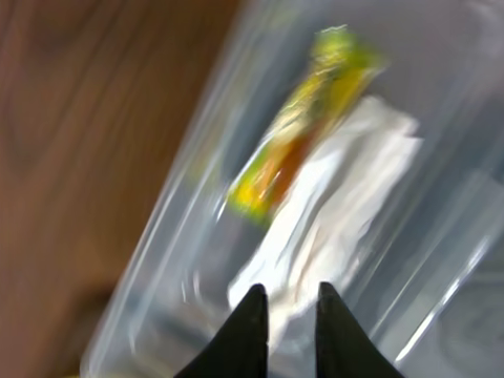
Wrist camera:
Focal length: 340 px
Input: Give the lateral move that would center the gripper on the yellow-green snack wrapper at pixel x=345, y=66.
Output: 3.7 cm right
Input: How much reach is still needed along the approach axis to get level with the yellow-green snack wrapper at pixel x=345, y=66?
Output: 16.3 cm
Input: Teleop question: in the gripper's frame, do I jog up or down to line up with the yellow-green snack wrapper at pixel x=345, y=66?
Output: up
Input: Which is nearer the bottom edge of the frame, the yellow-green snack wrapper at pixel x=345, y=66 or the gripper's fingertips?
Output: the gripper's fingertips
